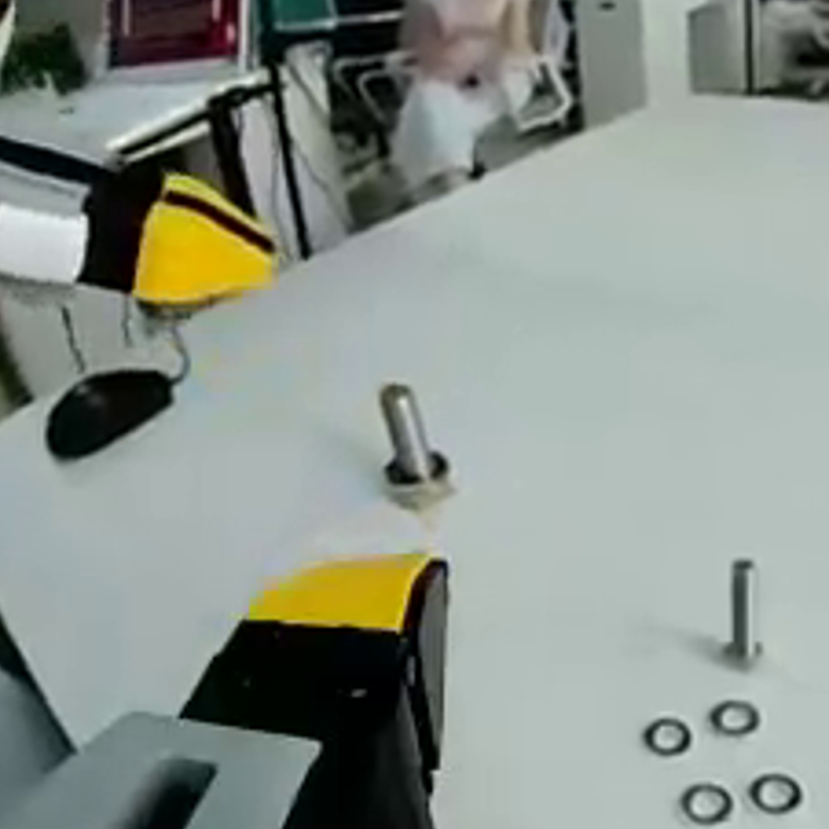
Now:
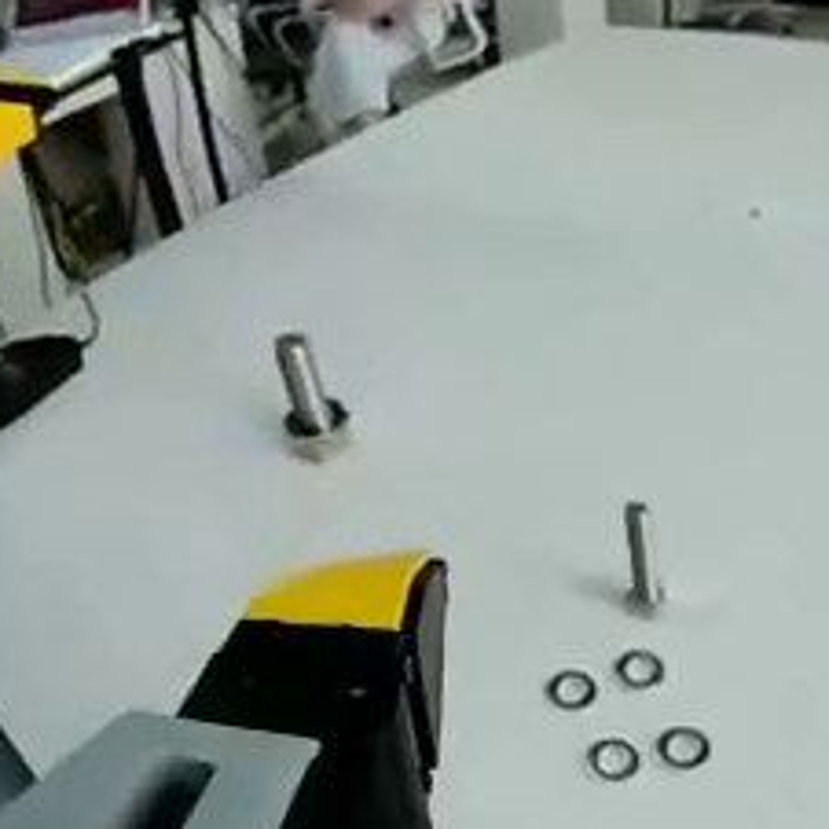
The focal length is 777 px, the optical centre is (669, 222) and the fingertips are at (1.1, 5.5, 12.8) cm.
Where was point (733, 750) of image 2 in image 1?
[823, 797]
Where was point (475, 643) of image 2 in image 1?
[569, 691]
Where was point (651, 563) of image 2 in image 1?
[752, 617]
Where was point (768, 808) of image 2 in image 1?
out of view
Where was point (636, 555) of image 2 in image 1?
[738, 610]
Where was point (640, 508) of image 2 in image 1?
[746, 565]
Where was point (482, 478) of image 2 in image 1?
[582, 530]
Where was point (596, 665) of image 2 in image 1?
[692, 714]
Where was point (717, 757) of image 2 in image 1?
[807, 803]
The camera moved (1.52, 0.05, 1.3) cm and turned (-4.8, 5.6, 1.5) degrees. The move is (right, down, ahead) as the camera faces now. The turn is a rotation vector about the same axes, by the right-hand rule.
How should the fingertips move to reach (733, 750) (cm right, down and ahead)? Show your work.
In image 1: (823, 797)
Lens distortion: too large to triangulate
Estimated depth ≈ 22.7 cm
Right of the camera ≈ 2.3 cm
Down from the camera ≈ 18.6 cm
Offset = (right, down, depth) - fingertips = (2.3, 18.6, 22.7) - (1.1, 5.5, 12.8) = (1.2, 13.1, 9.9) cm
If I closed now, would that point be between the fingertips? no
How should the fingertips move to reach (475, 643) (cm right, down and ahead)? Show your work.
In image 1: (569, 691)
Lens distortion: too large to triangulate
Estimated depth ≈ 26.9 cm
Right of the camera ≈ -7.7 cm
Down from the camera ≈ 16.7 cm
Offset = (right, down, depth) - fingertips = (-7.7, 16.7, 26.9) - (1.1, 5.5, 12.8) = (-8.8, 11.2, 14.1) cm
If I closed now, would that point be between the fingertips? no
